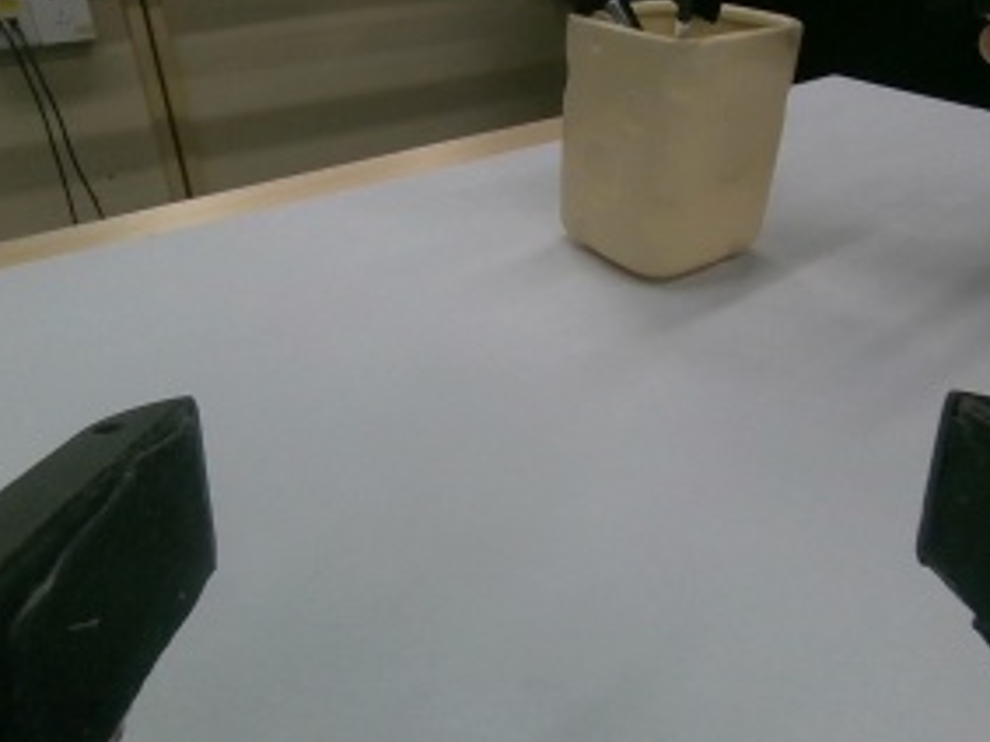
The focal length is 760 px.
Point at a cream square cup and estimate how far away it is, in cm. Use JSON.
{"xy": [676, 103], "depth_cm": 30.6}
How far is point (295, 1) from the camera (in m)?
1.446
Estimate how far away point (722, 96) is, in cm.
31.0
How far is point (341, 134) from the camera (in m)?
1.631
